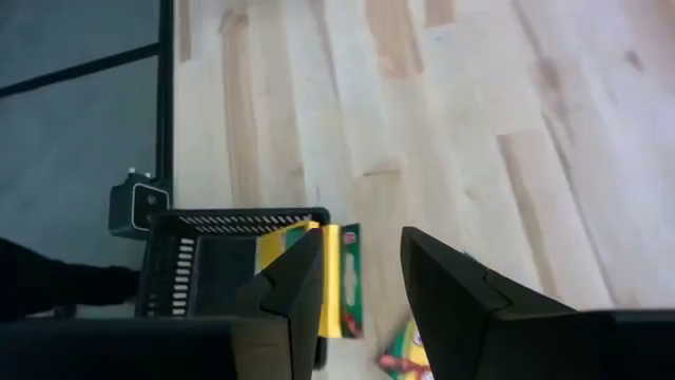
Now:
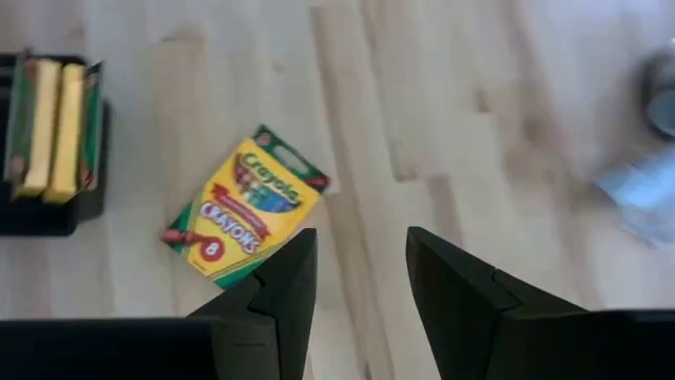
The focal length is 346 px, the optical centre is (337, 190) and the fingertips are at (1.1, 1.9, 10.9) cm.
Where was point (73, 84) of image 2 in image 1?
[334, 240]
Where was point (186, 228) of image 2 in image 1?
[401, 355]
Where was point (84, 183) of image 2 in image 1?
[354, 333]
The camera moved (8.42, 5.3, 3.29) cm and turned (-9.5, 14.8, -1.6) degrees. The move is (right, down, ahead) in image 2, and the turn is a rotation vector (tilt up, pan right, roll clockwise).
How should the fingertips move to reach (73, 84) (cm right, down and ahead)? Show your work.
Match in image 1: (334, 240)
Lens distortion: small
With the camera's turn undone = (334, 240) rotated by (9.5, -14.8, 1.6) degrees = (242, 181)
Disparity in x = 242 − 73 = 169 px
Pixels from centre = 242 − 337 = -95 px
Depth = (focal length × move right − pixels from centre × move ahead) ÷ disparity = (346 × 8.42 − (-95) × 3.29) ÷ 169 = (2913.32 − (-312.55)) ÷ 169 = 3225.87 ÷ 169 = 19.1 cm
Right of the camera ≈ -14.8 cm
Down from the camera ≈ -5.9 cm
Offset = (right, down, depth) − fingertips = (-14.8, -5.9, 19.1) − (1.1, 1.9, 10.9) = (-15.9, -7.8, 8.2) cm
Between the fingers? no
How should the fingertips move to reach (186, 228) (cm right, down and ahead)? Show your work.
Match in image 1: (401, 355)
Lens distortion: small
With the camera's turn undone = (401, 355) rotated by (9.5, -14.8, 1.6) degrees = (306, 288)
Disparity in x = 306 − 186 = 120 px
Pixels from centre = 306 − 337 = -31 px
Depth = (focal length × move right − pixels from centre × move ahead) ÷ disparity = (346 × 8.42 − (-31) × 3.29) ÷ 120 = (2913.32 − (-101.99)) ÷ 120 = 3015.31 ÷ 120 = 25.1 cm
Right of the camera = (x − centre x) × depth ÷ focal length = (186 − 337) × 25.1 ÷ 346 = -11.0 cm
Down from the camera = (y − centre y) × depth ÷ focal length = (228 − 190) × 25.1 ÷ 346 = 2.8 cm
Offset = (right, down, depth) − fingertips = (-11.0, 2.8, 25.1) − (1.1, 1.9, 10.9) = (-12.1, 0.9, 14.2) cm
Between the fingers? no
